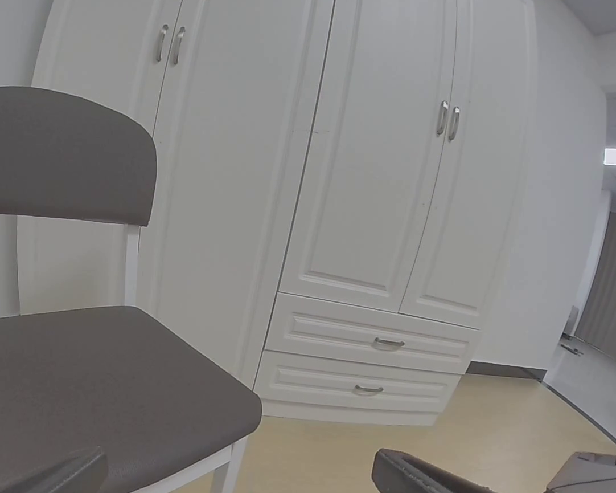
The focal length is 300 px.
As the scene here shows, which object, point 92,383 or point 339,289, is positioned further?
point 339,289

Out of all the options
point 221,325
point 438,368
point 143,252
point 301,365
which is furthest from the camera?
point 438,368

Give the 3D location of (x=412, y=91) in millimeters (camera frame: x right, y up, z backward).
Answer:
(315, 453, -842)

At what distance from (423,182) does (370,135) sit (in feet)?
0.68

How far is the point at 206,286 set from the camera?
0.77m

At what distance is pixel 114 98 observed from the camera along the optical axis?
0.64 meters

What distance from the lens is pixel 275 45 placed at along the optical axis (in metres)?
0.73

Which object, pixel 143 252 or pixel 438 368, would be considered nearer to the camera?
pixel 143 252

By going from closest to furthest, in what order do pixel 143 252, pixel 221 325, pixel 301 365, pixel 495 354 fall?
pixel 143 252 < pixel 221 325 < pixel 301 365 < pixel 495 354

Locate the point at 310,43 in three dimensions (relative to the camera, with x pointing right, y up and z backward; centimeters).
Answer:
(3.1, 55.1, -75.4)

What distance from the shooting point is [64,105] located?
355 millimetres

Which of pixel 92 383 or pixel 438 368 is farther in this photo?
pixel 438 368

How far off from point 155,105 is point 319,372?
0.91m

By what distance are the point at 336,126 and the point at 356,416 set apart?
952mm

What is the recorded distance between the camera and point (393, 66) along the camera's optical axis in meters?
0.82

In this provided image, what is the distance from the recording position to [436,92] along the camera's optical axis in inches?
33.91

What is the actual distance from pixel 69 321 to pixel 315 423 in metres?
0.88

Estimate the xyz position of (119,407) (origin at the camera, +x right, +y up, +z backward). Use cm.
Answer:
(-18.6, -15.8, -22.5)

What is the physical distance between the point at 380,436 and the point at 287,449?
0.39 metres

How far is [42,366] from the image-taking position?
23.2cm

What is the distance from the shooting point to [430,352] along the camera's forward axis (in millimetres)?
986

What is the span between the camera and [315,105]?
0.78 m

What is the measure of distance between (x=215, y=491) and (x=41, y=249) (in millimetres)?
788
